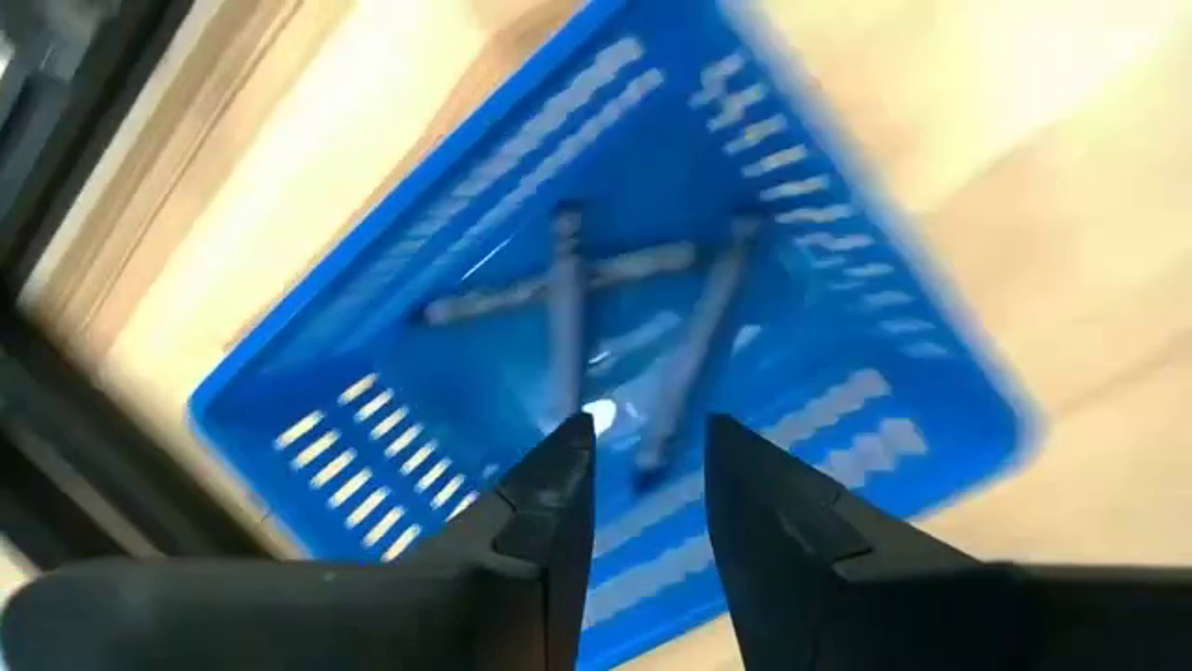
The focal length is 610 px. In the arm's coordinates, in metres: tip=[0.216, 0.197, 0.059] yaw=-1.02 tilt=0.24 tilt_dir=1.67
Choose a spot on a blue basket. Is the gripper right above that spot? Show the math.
Blue basket: at (369, 410)
Where the gripper would land: (686, 351)
Offset right in the picture ≈ -0.094 m
Offset up in the picture ≈ -0.020 m
Picture right, in the arm's axes = (cos(yaw), sin(yaw)) = (cos(-1.02), sin(-1.02)) = (0.523, -0.852)
Picture up, in the arm's axes = (-sin(yaw), cos(yaw)) = (0.852, 0.523)
Move = offset right · picture right + offset up · picture up = -0.094 · (0.523, -0.852) + (-0.020) · (0.852, 0.523) = (-0.066, 0.070) m
New position = tip + move = (0.216, 0.197) + (-0.066, 0.070) = (0.150, 0.267) m
Distance to move = √((-0.066)² + 0.070²) = 0.096 m
Lined up (within 0.02 m)? 0.096 ≥ 0.02, so no
